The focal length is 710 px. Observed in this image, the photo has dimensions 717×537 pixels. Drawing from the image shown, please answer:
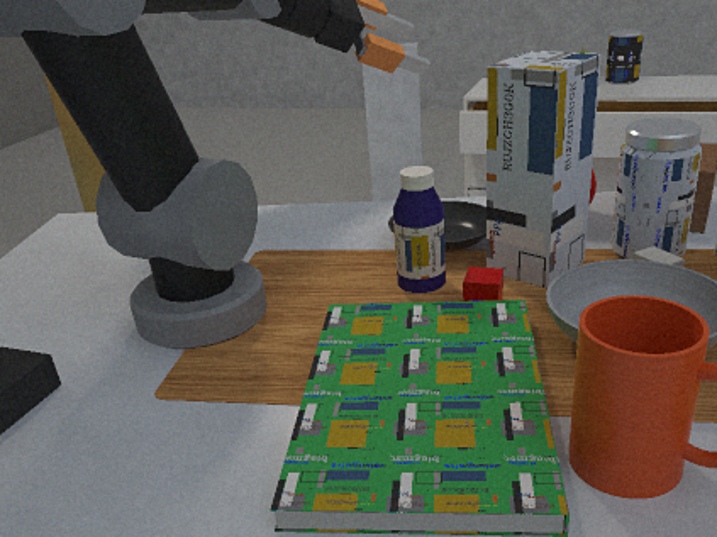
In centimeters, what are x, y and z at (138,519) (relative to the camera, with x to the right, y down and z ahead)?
(-13.8, 15.7, 43.3)

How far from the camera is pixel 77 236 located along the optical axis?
0.885m

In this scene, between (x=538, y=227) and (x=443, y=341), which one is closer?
(x=443, y=341)

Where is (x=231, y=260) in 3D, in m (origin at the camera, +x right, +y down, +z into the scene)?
(-0.109, -0.007, 0.611)

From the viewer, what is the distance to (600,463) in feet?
1.355

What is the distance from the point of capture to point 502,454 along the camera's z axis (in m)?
0.431

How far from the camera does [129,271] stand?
0.775m

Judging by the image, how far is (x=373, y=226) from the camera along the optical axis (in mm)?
833

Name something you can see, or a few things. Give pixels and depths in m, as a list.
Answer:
- box (539,161): 0.614 m
- jar (656,185): 0.644 m
- book (424,426): 0.463 m

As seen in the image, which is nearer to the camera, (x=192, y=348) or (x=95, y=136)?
(x=95, y=136)

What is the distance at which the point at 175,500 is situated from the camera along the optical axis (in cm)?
44.5

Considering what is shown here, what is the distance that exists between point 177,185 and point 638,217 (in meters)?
0.417

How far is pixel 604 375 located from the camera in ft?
1.275

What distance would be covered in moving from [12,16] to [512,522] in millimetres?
435

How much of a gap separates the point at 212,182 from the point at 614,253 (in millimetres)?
403

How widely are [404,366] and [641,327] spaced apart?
0.173 m

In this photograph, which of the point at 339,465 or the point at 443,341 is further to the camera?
the point at 443,341

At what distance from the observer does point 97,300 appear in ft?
2.354
